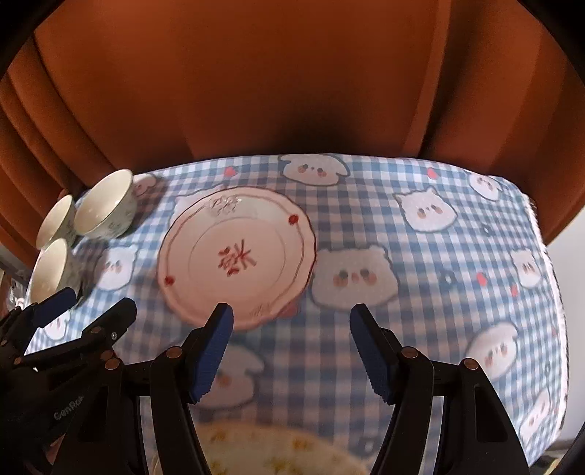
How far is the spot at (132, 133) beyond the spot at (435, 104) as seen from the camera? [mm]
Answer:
Approx. 38mm.
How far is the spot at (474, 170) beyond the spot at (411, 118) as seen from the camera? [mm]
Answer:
Approx. 61mm.
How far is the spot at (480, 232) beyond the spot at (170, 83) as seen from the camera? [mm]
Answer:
Approx. 38mm.
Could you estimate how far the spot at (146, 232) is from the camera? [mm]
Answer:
Approx. 288mm.
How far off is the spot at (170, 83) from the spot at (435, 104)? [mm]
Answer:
Approx. 403mm.
